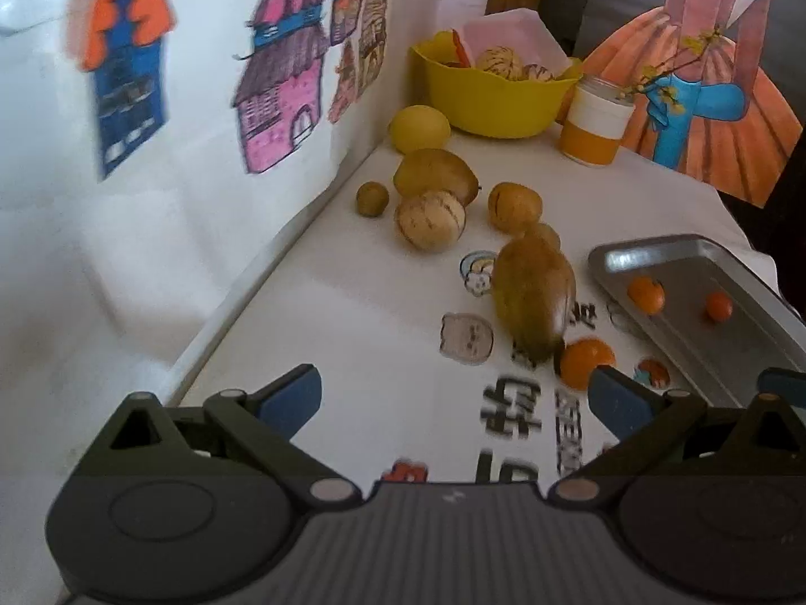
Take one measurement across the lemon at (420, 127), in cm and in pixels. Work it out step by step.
Actual span ≈ 6.1 cm
Edges: (389, 133), (448, 123)
Span in pixels = √((448 − 389)² + (133 − 123)²) = 60 px
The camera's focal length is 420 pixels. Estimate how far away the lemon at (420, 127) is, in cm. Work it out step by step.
Depth = focal length × actual span / span in pixels = 420 × 6.1 / 60 = 42.7 cm
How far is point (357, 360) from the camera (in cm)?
21.8
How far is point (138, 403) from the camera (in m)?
0.07
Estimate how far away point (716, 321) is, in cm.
30.4
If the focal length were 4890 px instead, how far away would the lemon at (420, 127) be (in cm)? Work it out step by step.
Depth = focal length × actual span / span in pixels = 4890 × 6.1 / 60 = 497.1 cm
